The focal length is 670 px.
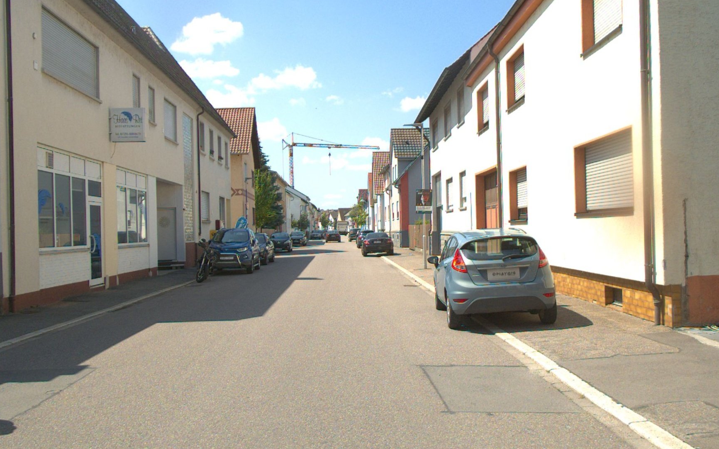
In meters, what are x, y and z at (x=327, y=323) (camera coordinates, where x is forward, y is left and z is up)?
(11.03, 0.52, -1.55)

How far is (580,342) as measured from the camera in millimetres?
8725

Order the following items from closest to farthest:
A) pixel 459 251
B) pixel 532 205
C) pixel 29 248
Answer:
pixel 459 251 < pixel 29 248 < pixel 532 205

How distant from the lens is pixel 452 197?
2968 cm

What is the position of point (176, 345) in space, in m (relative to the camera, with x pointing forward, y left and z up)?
(9.06, 2.48, -1.57)

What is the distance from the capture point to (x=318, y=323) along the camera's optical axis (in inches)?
431

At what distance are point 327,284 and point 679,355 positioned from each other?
12.2 m

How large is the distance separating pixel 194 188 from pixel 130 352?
21915 millimetres

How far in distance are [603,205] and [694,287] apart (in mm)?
3049

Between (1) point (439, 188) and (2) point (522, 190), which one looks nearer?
(2) point (522, 190)

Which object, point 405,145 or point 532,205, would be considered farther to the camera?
point 405,145

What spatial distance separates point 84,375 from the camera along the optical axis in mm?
7276

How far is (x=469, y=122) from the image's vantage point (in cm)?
2434

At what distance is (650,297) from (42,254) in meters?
11.9

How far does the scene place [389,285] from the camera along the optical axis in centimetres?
1884

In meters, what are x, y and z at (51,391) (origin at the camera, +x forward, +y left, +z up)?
(6.68, 3.08, -1.60)

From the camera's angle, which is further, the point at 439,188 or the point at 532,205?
the point at 439,188

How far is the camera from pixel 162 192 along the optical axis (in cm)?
2754

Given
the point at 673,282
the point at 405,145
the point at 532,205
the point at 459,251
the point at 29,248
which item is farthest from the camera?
the point at 405,145

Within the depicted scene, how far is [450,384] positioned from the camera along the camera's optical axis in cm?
679

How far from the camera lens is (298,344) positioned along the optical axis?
8.92 meters

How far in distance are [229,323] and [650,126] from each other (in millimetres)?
7126

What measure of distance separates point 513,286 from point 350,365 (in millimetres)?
3377
